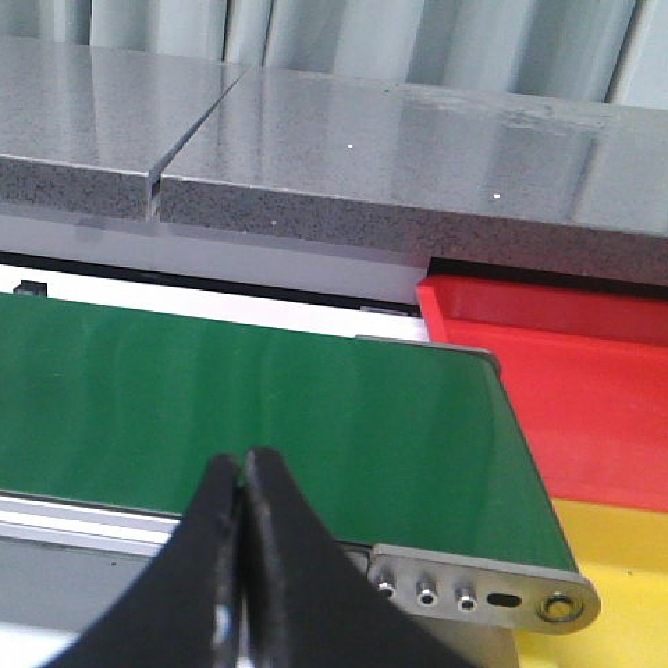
What horizontal-and-vertical displacement aligns the gripper with the yellow tray at (635,585) in cm? Answer in JSON. Use signs: + is right and up.
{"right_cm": 18.3, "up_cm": -15.9}
Under 100 cm from my fingertips to the red tray at (579,376)? Answer in JSON.
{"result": true}
